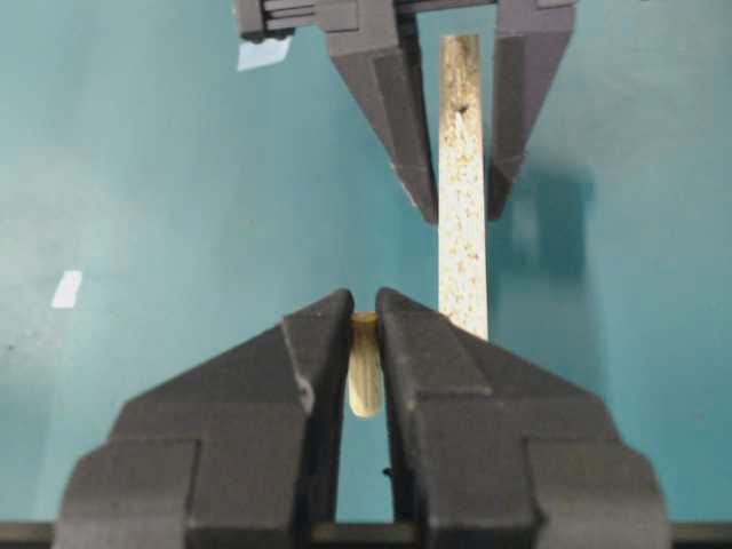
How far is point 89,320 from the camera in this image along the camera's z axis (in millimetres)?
315

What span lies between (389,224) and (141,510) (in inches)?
10.06

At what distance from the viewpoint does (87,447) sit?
0.949ft

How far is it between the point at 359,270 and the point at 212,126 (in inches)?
4.41

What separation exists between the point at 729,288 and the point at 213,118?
0.24m

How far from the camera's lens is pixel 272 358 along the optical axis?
0.337ft

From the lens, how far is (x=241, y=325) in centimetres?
30.6

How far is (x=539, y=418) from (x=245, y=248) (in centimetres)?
25.2

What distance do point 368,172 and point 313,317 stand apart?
216 mm

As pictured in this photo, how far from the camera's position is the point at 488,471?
0.248 feet

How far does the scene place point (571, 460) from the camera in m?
0.08

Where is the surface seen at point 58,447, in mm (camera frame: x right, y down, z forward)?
(-118, 64, 291)

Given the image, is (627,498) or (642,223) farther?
(642,223)

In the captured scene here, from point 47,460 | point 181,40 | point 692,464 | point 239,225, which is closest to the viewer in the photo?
point 692,464

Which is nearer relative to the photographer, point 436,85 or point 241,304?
point 241,304

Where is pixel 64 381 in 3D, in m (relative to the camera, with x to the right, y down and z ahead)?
(-0.121, 0.040, 0.303)

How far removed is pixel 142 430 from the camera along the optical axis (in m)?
0.08

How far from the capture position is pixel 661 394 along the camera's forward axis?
0.27m

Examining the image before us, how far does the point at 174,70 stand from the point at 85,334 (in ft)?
0.49

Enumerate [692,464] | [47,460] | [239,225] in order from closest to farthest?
[692,464], [47,460], [239,225]

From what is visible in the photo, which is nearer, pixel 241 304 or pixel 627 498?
pixel 627 498

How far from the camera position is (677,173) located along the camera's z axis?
1.015 ft

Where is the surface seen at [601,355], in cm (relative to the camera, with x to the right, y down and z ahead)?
(8.9, 2.6, 27.6)
